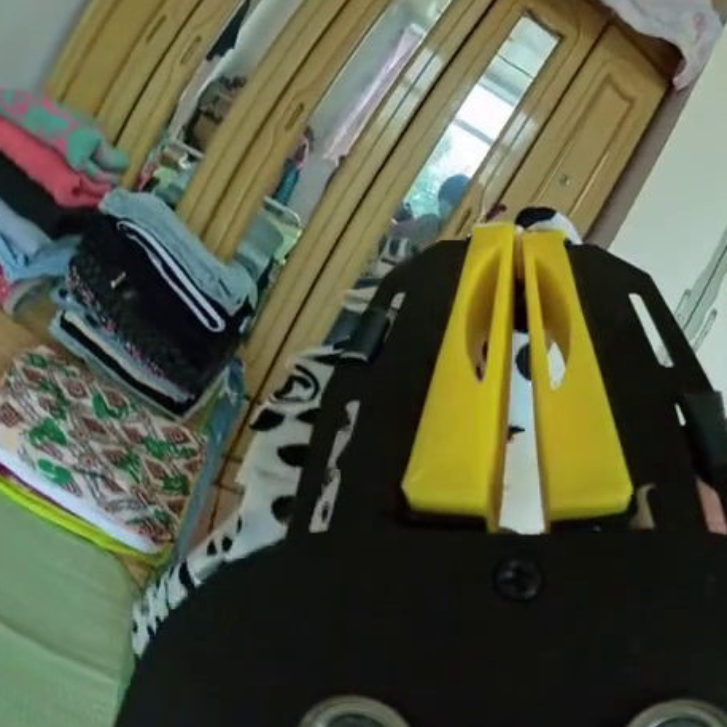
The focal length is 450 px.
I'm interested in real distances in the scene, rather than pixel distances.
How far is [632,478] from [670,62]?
8.225 ft

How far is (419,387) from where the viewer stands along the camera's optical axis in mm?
82

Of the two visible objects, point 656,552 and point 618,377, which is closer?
point 656,552

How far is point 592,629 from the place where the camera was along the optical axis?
47 millimetres

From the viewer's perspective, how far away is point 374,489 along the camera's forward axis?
0.073 meters

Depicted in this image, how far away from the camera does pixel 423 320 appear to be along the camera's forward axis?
92 millimetres

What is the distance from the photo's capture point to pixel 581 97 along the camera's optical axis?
5.126ft

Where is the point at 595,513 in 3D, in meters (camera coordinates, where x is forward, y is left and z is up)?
(0.063, -0.034, -0.025)

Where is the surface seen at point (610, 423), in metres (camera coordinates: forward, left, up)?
(0.068, -0.040, -0.012)

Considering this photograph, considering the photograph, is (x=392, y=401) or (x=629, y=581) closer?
(x=629, y=581)

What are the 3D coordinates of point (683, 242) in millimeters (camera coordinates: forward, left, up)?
(1700, -1520, 530)

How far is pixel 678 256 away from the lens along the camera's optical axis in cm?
172.6

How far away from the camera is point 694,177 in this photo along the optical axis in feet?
5.173

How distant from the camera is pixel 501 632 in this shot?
0.165 feet

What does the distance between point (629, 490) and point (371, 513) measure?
40mm

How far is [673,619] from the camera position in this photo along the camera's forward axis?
0.142 ft

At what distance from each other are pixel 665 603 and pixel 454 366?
0.054 metres

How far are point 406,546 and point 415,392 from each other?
0.030m
